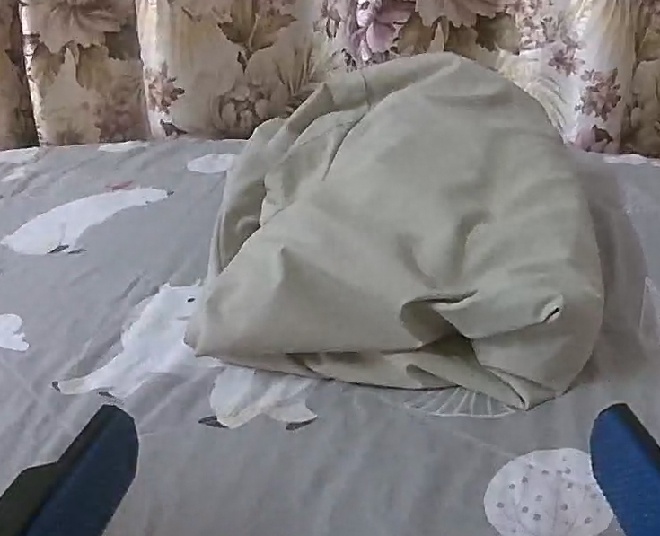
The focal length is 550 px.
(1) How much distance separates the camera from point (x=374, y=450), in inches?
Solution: 9.4
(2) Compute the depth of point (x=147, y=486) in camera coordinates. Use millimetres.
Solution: 224
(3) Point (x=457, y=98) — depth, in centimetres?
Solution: 35.9
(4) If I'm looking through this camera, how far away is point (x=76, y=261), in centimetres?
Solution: 40.1
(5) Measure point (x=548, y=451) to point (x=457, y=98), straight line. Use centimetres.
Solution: 23.9
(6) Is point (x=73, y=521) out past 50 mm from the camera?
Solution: yep
